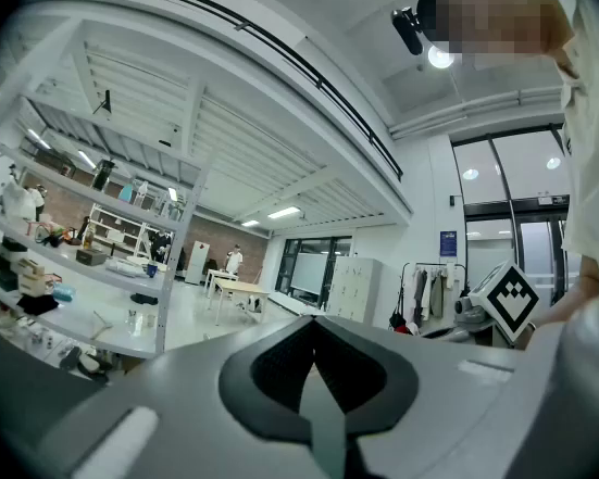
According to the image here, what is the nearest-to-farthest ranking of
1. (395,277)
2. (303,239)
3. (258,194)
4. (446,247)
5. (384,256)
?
(446,247) → (395,277) → (384,256) → (258,194) → (303,239)

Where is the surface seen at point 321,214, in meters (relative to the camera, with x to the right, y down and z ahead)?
(0.572, -0.667, 4.294)

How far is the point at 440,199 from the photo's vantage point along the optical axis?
2.51 meters

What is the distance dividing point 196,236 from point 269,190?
12.317ft

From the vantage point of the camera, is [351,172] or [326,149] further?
[351,172]

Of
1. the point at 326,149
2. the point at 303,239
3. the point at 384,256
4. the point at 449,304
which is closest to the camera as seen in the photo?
the point at 326,149

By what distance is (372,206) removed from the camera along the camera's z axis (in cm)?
323.1

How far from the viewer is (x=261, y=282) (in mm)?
5931

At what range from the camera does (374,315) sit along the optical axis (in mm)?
2938

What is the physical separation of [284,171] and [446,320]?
11.843 ft

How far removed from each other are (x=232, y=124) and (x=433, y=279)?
3633 millimetres

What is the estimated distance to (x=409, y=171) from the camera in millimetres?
3187

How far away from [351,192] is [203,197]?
14.209 ft

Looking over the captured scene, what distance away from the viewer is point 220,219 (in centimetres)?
581.6

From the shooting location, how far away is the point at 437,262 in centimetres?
231.5

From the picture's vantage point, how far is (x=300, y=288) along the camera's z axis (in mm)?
5281

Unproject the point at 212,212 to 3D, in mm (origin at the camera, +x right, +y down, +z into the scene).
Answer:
(-3210, -987, 5719)

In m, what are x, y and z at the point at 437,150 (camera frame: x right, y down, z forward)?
(3.077, -2.036, 2.698)

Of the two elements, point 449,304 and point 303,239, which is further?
point 303,239

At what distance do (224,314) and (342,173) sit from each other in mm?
3735

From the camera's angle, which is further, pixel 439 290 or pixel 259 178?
pixel 259 178

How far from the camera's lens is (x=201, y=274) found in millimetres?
5444

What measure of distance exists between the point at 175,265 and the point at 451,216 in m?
3.84
